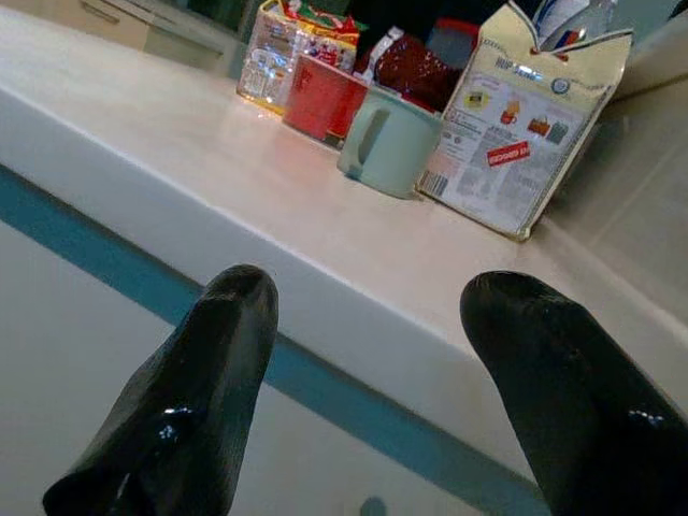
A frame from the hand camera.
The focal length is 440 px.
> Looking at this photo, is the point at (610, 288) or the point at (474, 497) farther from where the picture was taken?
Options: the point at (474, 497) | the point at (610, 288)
the point at (610, 288)
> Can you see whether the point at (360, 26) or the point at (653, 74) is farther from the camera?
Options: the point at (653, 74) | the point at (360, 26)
the point at (360, 26)
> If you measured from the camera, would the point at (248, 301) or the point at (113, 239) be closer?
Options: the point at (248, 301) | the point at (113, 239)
the point at (248, 301)
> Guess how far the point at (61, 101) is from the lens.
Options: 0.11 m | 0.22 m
0.22 m
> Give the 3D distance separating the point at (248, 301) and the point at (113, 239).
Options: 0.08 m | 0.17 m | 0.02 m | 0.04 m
0.17 m
